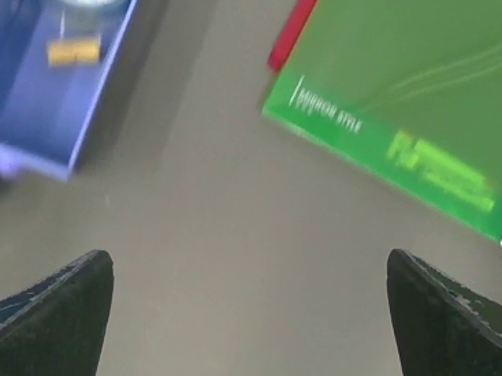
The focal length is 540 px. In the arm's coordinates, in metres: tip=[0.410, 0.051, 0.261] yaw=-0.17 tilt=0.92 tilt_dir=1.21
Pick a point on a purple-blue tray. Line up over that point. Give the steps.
Purple-blue tray: pixel (18, 110)
Spot straight below the gripper: (167, 223)
Gap right in the picture ≈ -0.100 m
Gap up in the picture ≈ 0.076 m
Picture right, in the arm's axes = (cos(yaw), sin(yaw)) = (cos(-0.17), sin(-0.17)) = (0.986, -0.169)
Picture up, in the arm's axes = (-sin(yaw), cos(yaw)) = (0.169, 0.986)
Move = gap right × picture right + gap up × picture up = -0.100 × (0.986, -0.169) + 0.076 × (0.169, 0.986) = (-0.086, 0.092) m
Target = tip + move = (0.410, 0.051) + (-0.086, 0.092) = (0.324, 0.143) m
Distance to move = √((-0.086)² + 0.092²) = 0.126 m
Lined up before moving (within 0.02 m)? 0.126 ≥ 0.02, so no
